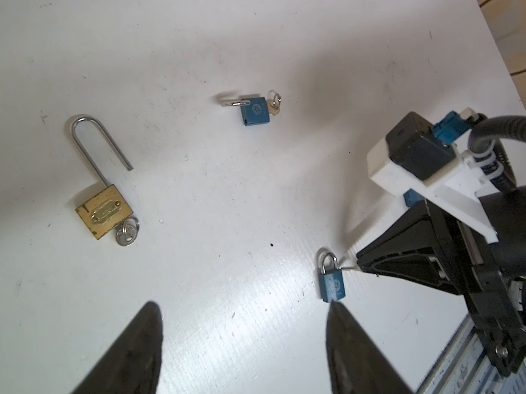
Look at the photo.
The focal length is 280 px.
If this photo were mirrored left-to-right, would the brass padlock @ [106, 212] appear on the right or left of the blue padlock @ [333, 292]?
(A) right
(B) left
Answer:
A
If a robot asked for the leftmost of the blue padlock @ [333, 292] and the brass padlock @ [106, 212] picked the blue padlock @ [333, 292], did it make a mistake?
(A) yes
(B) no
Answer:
A
